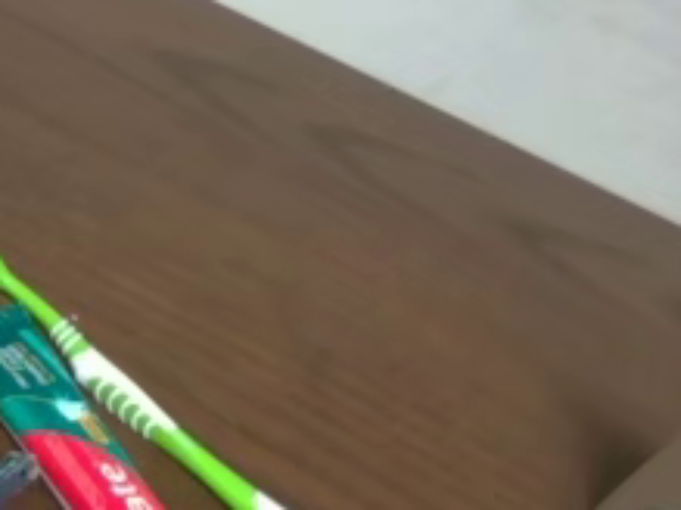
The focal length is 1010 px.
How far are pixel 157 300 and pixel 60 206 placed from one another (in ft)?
0.177

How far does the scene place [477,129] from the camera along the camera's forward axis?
0.632 meters

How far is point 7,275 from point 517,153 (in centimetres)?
38.0

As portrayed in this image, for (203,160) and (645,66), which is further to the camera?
(645,66)

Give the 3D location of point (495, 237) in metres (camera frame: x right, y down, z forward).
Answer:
(0.074, -0.009, 0.536)

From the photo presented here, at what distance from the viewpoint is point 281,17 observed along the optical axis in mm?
599

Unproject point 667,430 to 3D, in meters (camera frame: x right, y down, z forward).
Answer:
(0.134, 0.074, 0.476)

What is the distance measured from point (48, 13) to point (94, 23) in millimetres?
27

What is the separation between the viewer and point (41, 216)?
36.5 cm

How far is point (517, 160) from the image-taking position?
62.7 centimetres

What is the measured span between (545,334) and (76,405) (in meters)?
0.260

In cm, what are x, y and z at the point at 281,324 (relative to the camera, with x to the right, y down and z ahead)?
(-2.4, 2.6, 39.2)

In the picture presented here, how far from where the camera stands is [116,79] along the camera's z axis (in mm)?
469

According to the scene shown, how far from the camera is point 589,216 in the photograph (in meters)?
0.613

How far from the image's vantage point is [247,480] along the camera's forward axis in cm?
32.3

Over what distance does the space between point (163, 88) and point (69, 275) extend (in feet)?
0.525

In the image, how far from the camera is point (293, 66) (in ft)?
1.896

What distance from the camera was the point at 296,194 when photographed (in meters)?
0.471
